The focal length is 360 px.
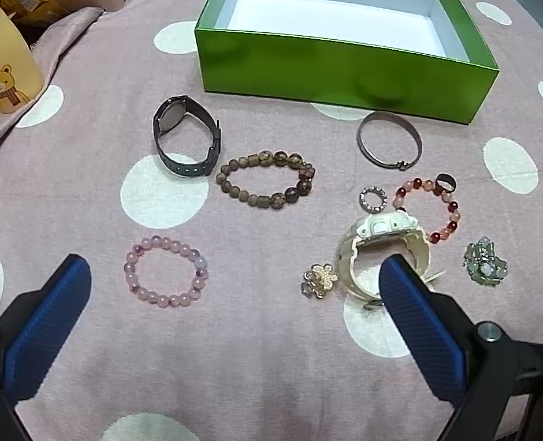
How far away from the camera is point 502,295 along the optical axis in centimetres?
24.1

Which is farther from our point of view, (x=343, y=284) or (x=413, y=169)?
(x=413, y=169)

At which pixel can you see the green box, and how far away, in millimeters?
(343,68), 277 millimeters

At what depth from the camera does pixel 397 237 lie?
0.802ft

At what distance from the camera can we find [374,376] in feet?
0.714

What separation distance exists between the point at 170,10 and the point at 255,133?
24.3 centimetres

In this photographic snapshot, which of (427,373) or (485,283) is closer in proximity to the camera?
(427,373)

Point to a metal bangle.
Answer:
(388, 138)

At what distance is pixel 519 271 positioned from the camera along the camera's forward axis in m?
0.249

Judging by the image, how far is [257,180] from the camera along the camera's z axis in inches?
11.06

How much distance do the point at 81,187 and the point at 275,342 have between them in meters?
0.199

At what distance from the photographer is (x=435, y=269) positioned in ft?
0.826

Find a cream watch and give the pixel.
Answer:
(383, 254)

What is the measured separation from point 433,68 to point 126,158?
0.908 feet

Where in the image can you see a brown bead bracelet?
(266, 178)

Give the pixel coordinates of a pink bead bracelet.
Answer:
(165, 273)

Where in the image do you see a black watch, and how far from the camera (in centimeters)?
(185, 135), 29.9 centimeters

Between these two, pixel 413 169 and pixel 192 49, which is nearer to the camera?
pixel 413 169

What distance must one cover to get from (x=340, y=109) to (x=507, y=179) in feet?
0.600

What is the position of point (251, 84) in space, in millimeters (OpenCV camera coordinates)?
(-17, -123, 306)

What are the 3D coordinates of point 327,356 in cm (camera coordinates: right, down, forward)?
(3.8, 9.2, 22.3)

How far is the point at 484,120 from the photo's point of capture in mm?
322

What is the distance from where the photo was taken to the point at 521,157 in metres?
0.301
